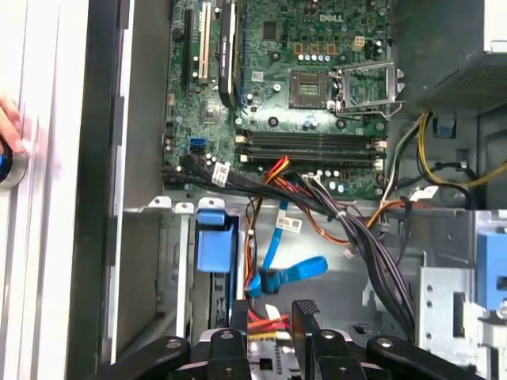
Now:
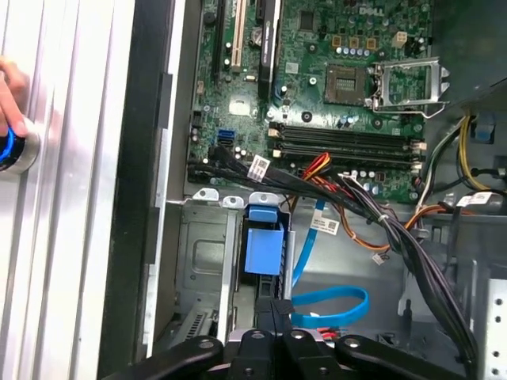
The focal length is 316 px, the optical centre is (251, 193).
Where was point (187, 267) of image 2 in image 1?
[168, 268]
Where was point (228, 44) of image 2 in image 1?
[195, 58]
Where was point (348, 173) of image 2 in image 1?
[313, 174]
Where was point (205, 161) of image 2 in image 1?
[178, 168]
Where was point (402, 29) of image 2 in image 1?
[361, 33]
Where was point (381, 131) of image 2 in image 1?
[345, 131]
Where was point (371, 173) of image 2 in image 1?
[335, 173]
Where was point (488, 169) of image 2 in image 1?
[451, 163]
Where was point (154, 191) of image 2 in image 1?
[111, 201]
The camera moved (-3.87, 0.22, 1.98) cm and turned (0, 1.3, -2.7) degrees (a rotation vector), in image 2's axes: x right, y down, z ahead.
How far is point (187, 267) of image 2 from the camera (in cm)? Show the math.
Same point in image 1: (168, 268)
Lens distortion: small
Corrected for the turn = (168, 268) rotated by (0, -1.3, 2.7) degrees = (157, 264)
Disparity in x = 157 - 187 = -30 px
Pixels from centre = 157 - 251 = -94 px
Depth = (focal length * move right - pixels from centre * move ahead) / disparity = (316 * (-3.87) - (-94) * 1.98) / (-30) = (-1222.92 - (-186.12)) / (-30) = -1036.8 / (-30) = 34.6 cm
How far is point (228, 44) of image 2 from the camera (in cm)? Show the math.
Same point in image 1: (195, 58)
Lens distortion: small
Corrected for the turn = (195, 58) rotated by (0, -1.3, 2.7) degrees = (194, 55)
Disparity in x = 194 - 228 = -34 px
Pixels from centre = 194 - 251 = -57 px
Depth = (focal length * move right - pixels from centre * move ahead) / disparity = (316 * (-3.87) - (-57) * 1.98) / (-34) = (-1222.92 - (-112.86)) / (-34) = -1110.06 / (-34) = 32.6 cm
